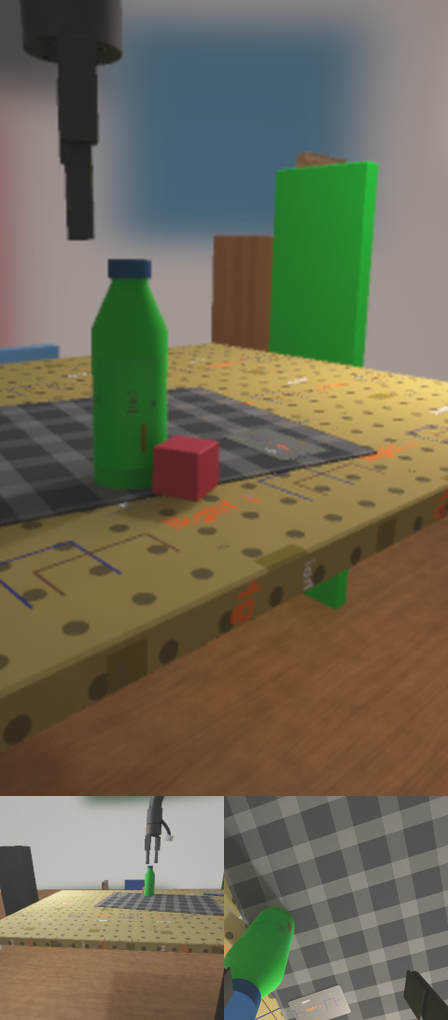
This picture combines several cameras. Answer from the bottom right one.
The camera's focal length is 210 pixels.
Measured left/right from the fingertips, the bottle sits 4cm left.
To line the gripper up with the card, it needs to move 1cm right.
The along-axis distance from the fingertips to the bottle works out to 4cm.
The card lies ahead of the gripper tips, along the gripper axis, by 17cm.
